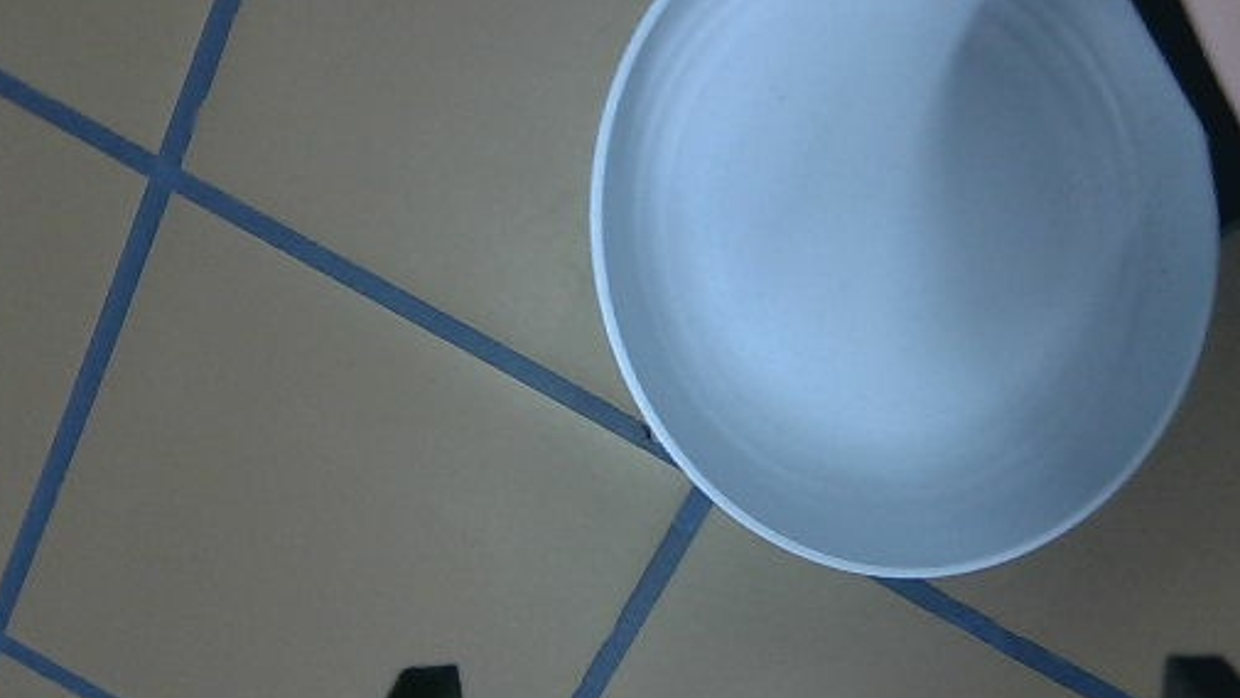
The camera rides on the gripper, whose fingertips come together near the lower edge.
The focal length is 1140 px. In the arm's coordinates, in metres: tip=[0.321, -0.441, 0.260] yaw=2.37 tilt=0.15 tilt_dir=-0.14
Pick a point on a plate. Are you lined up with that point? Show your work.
Plate: at (902, 212)
Spot straight below the gripper: (838, 315)
Offset right in the picture ≈ 0.020 m
Offset up in the picture ≈ 0.034 m
Picture right, in the arm's axes = (cos(yaw), sin(yaw)) = (cos(2.37), sin(2.37)) = (-0.717, 0.697)
Picture up, in the arm's axes = (-sin(yaw), cos(yaw)) = (-0.697, -0.717)
Move = offset right × picture right + offset up × picture up = 0.020 × (-0.717, 0.697) + 0.034 × (-0.697, -0.717) = (-0.038, -0.010) m
Goal = tip + move = (0.321, -0.441) + (-0.038, -0.010) = (0.283, -0.451) m
Distance to move = √((-0.038)² + (-0.010)²) = 0.039 m
Lined up (within 0.02 m)? 0.039 ≥ 0.02, so no
